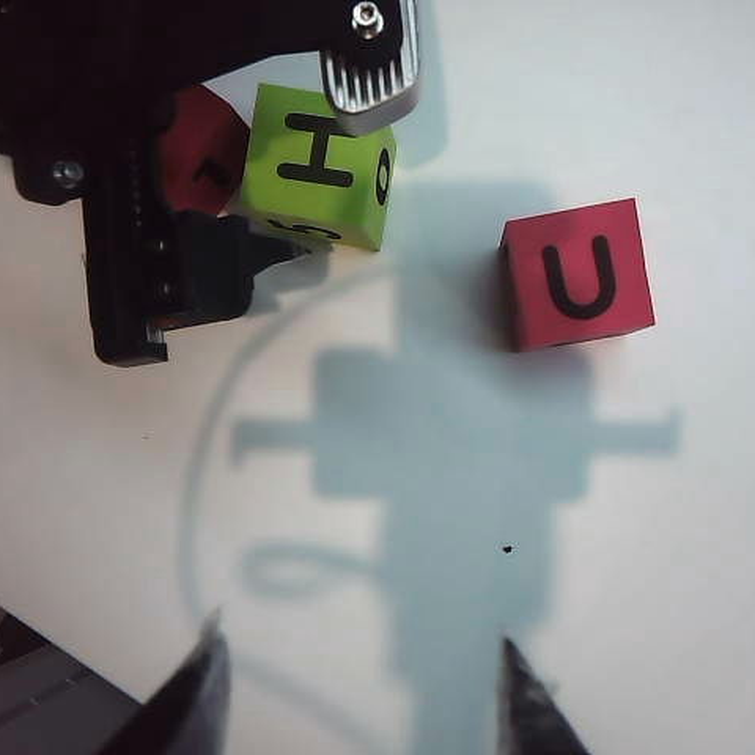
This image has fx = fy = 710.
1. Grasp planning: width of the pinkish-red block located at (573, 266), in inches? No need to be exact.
2 in
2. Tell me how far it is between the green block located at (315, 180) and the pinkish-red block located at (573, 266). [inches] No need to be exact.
4 in
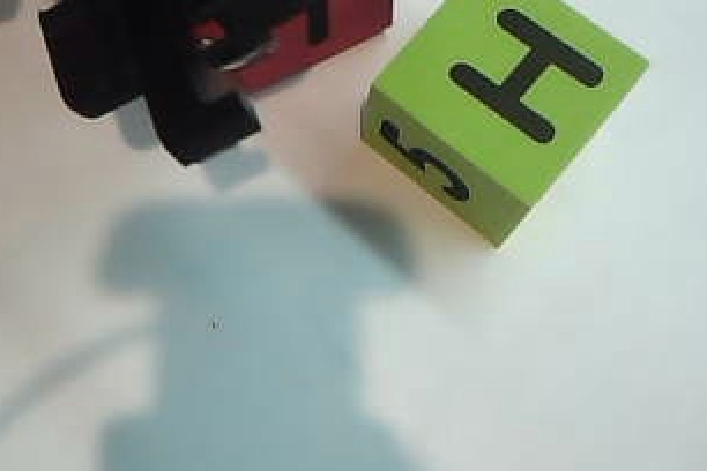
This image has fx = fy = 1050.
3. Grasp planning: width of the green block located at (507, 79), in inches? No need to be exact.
2 in
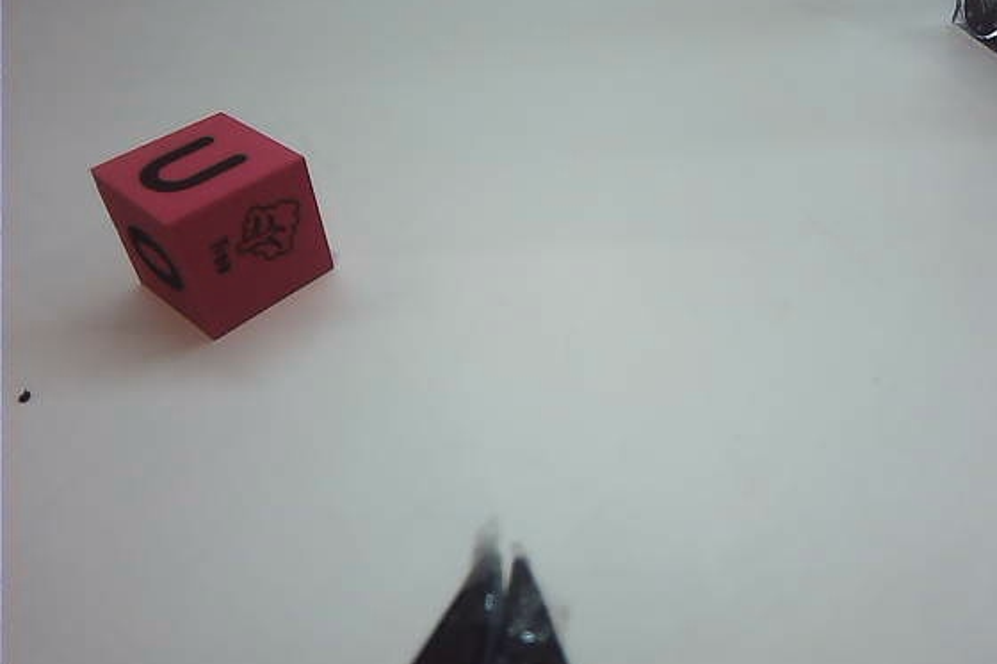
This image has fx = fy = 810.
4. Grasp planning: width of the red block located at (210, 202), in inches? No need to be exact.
3 in
